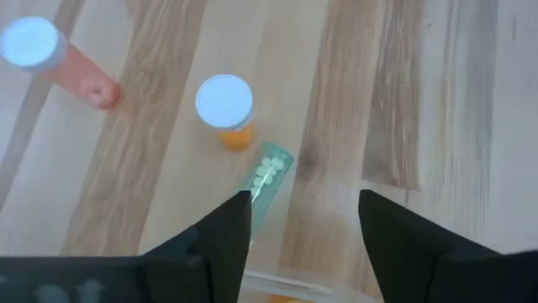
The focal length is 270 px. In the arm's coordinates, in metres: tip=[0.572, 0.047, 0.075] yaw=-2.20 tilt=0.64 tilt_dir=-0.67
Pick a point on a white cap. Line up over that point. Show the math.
White cap: at (224, 106)
Where the gripper would land: (283, 210)
Error right in the image ≈ -0.032 m
Error up in the image ≈ 0.042 m
Image right, in the arm's axes = (cos(yaw), sin(yaw)) = (cos(-2.20), sin(-2.20)) = (-0.589, -0.808)
Image up, in the arm's axes = (-sin(yaw), cos(yaw)) = (0.808, -0.589)
Move = error right * image right + error up * image up = -0.032 * (-0.589, -0.808) + 0.042 * (0.808, -0.589) = (0.053, 0.001) m
New position = tip + move = (0.572, 0.047) + (0.053, 0.001) = (0.625, 0.048) m
Length of the move = sqrt(0.053^2 + 0.001^2) = 0.053 m
Lined up to begin with (within 0.02 m)? 0.053 >= 0.02, so no
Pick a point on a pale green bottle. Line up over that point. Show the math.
Pale green bottle: at (268, 172)
Where the gripper would land: (283, 210)
Error right in the image ≈ -0.010 m
Error up in the image ≈ 0.025 m
Image right, in the arm's axes = (cos(yaw), sin(yaw)) = (cos(-2.20), sin(-2.20)) = (-0.589, -0.808)
Image up, in the arm's axes = (-sin(yaw), cos(yaw)) = (0.808, -0.589)
Move = error right * image right + error up * image up = -0.010 * (-0.589, -0.808) + 0.025 * (0.808, -0.589) = (0.026, -0.007) m
New position = tip + move = (0.572, 0.047) + (0.026, -0.007) = (0.598, 0.040) m
Length of the move = sqrt(0.026^2 + (-0.007)^2) = 0.027 m
Lined up to begin with (within 0.02 m)? 0.027 >= 0.02, so no
